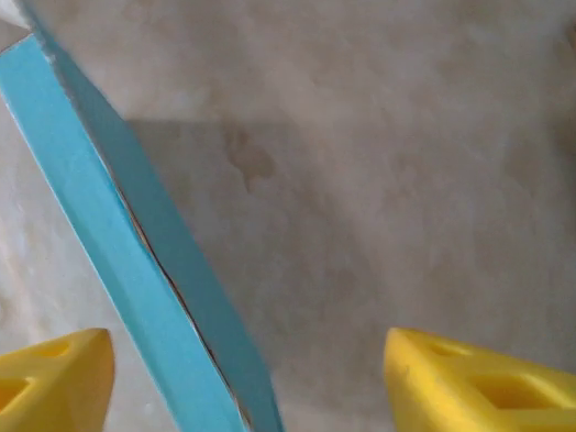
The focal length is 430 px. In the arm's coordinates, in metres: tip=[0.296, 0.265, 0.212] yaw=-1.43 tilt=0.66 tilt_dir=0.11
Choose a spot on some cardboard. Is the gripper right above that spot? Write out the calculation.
Cardboard: pixel (205, 363)
Going straight down, the gripper lands at: (241, 301)
Offset right in the image ≈ -0.015 m
Offset up in the image ≈ -0.015 m
Image right, in the arm's axes = (cos(yaw), sin(yaw)) = (cos(-1.43), sin(-1.43)) = (0.140, -0.990)
Image up, in the arm's axes = (-sin(yaw), cos(yaw)) = (0.990, 0.140)
Move = offset right × image right + offset up × image up = -0.015 × (0.140, -0.990) + (-0.015) × (0.990, 0.140) = (-0.017, 0.013) m
Goal = tip + move = (0.296, 0.265) + (-0.017, 0.013) = (0.279, 0.278) m
Distance to move = √((-0.017)² + 0.013²) = 0.021 m
Lined up (within 0.02 m)? 0.021 ≥ 0.02, so no
